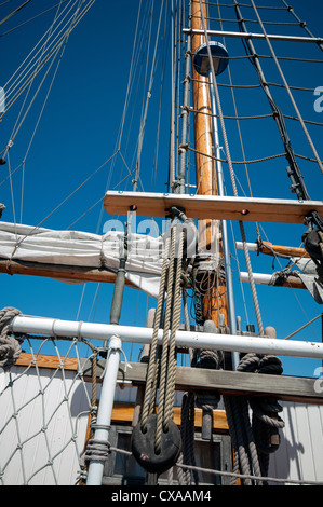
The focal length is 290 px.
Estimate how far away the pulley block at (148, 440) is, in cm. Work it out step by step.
Edges: (156, 414), (156, 473)
Physical size ≈ 23.9 cm
Size in pixels = 473 - 414 = 59 px
Depth = focal length * physical size / size in pixels = 290 * 23.9 / 59 = 117.5 cm
